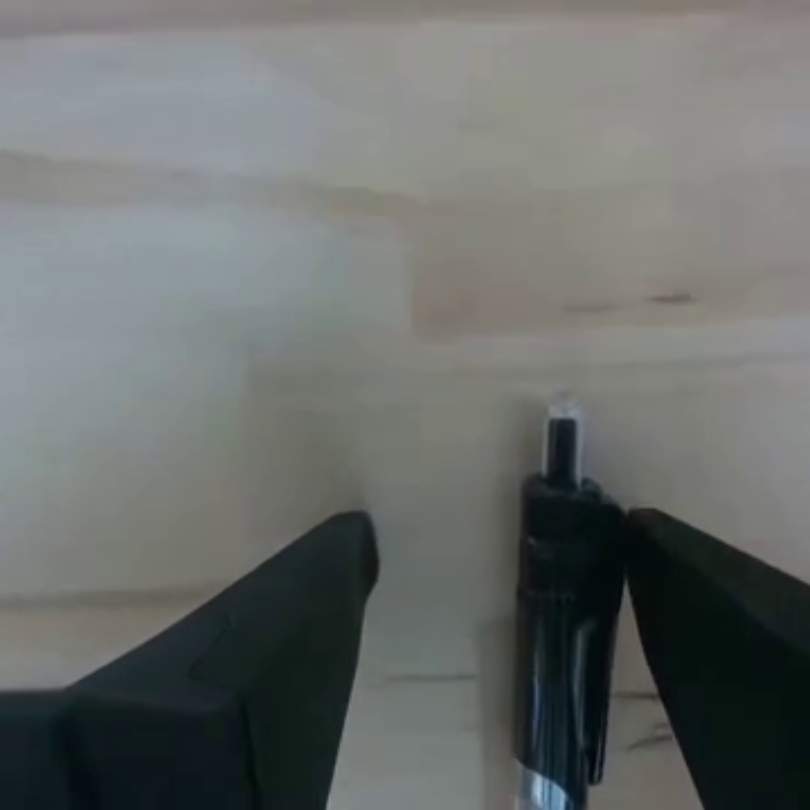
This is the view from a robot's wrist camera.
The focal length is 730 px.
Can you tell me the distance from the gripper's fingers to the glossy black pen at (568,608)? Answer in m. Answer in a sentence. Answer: The gap between the jaw tips and the glossy black pen at (568,608) is about 0.016 m.
